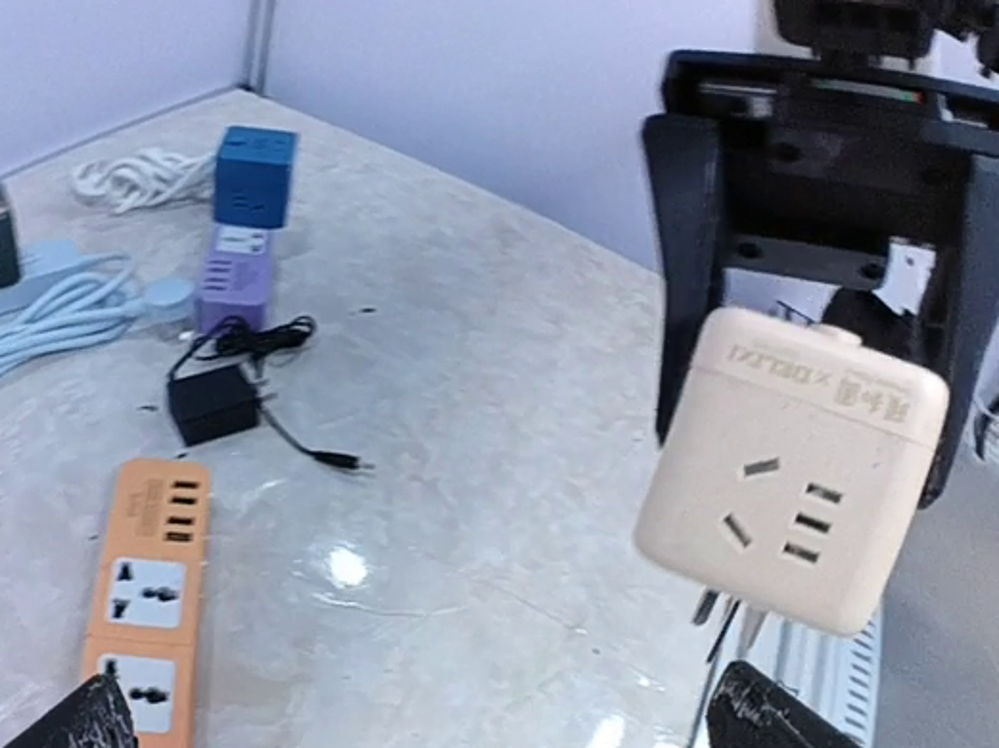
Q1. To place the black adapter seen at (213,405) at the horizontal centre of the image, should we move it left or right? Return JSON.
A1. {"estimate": "right"}

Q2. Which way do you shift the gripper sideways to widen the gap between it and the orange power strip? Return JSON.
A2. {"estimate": "right"}

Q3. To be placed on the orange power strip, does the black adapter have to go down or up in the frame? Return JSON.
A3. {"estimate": "down"}

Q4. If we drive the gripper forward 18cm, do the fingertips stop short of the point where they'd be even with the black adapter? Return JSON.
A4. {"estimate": true}

